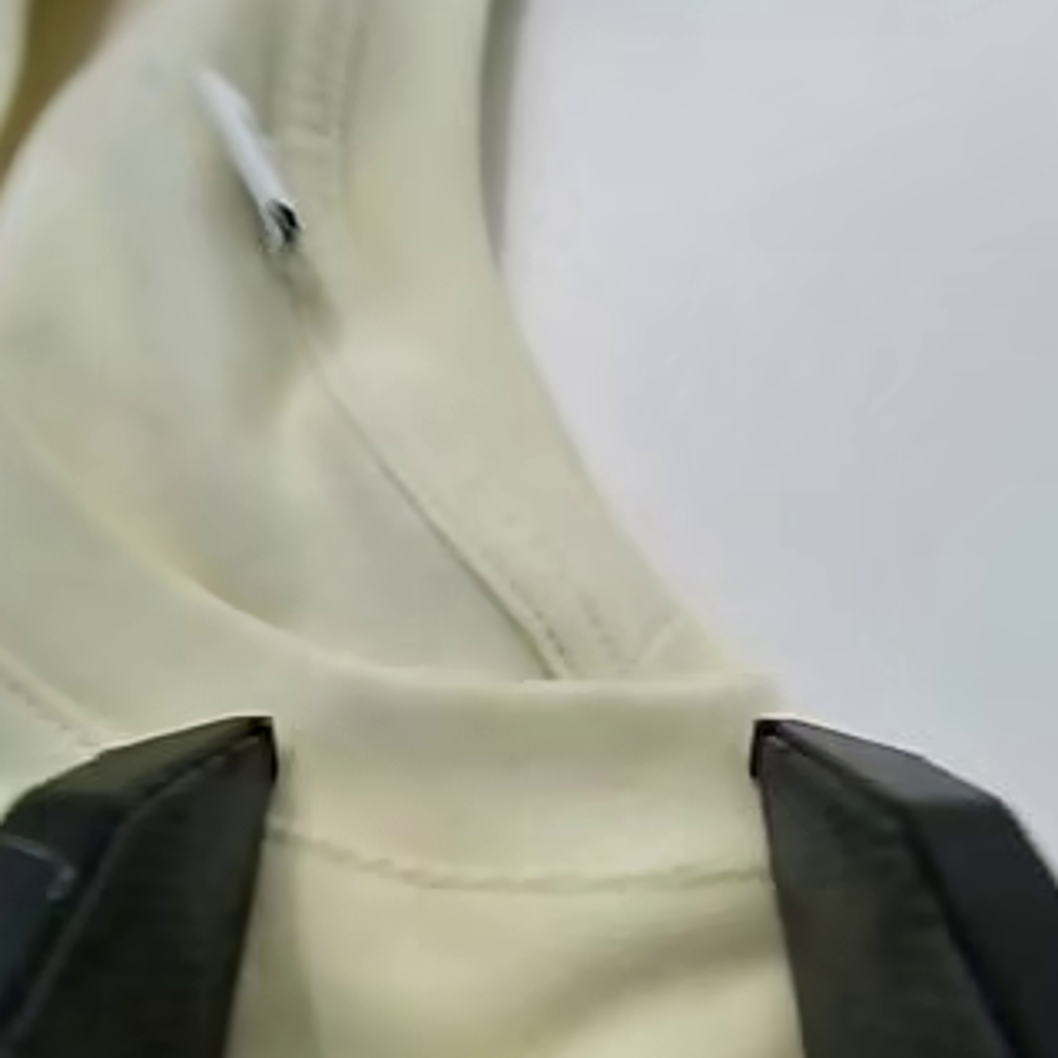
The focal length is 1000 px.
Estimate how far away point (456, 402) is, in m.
0.113
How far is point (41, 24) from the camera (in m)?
0.134
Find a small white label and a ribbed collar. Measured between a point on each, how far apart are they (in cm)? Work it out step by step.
Small white label: at (247, 160), depth ≈ 11.9 cm
Ribbed collar: at (293, 718), depth ≈ 10.2 cm
Difference across the image ≈ 6.6 cm
Depth difference = 11.9 - 10.2 = 1.7 cm
Distance = sqrt(difference across the image^2 + depth difference^2) = sqrt(6.6^2 + 1.7^2) = 6.8 cm
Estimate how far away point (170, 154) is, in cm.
12.0
